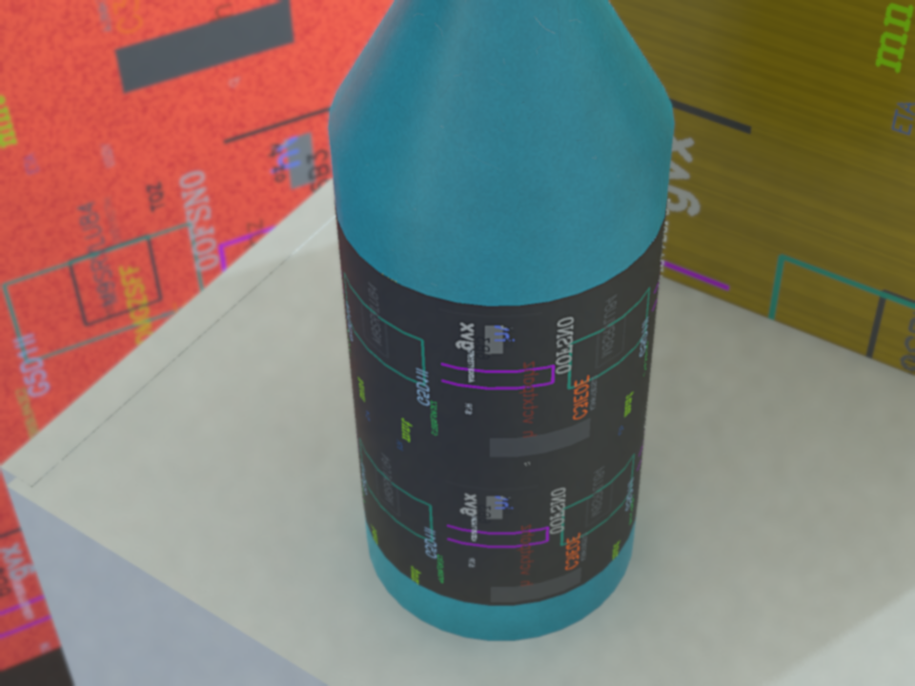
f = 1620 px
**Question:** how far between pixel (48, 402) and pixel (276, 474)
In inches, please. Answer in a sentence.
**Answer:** The 3D distance between pixel (48, 402) and pixel (276, 474) comes to 27 inches.

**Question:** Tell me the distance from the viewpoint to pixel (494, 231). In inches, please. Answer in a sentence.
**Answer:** Pixel (494, 231) has a depth from the camera of 12 inches.

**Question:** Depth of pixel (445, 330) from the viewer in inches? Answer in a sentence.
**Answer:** The distance from the camera to pixel (445, 330) comes out to 13 inches.

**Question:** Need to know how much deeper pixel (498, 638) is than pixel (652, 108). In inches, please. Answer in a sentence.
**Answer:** In this image, pixel (498, 638) is behind pixel (652, 108) by roughly 3 inches.

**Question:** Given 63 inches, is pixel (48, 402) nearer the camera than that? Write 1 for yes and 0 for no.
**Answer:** 1

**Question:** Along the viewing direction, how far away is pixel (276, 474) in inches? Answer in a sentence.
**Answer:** The estimated depth of pixel (276, 474) from the camera is 17 inches.

